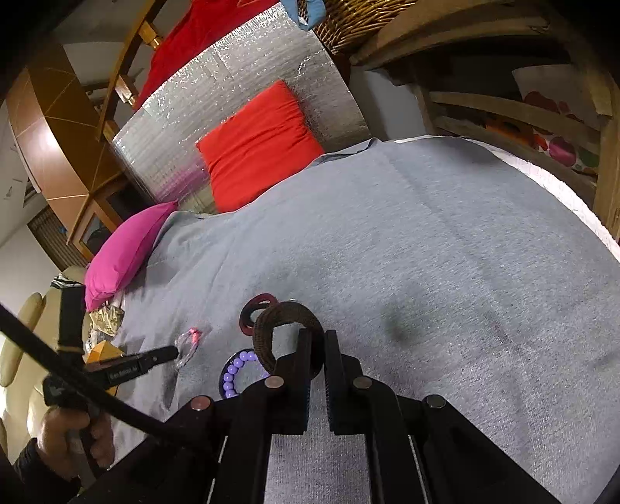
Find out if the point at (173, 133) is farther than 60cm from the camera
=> Yes
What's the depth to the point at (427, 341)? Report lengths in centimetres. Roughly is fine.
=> 15cm
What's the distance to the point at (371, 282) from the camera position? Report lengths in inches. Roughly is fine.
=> 8in
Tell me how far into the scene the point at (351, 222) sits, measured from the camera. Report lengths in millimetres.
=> 284mm
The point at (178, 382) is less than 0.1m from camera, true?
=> No
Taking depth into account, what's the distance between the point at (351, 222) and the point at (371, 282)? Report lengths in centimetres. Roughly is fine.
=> 10cm
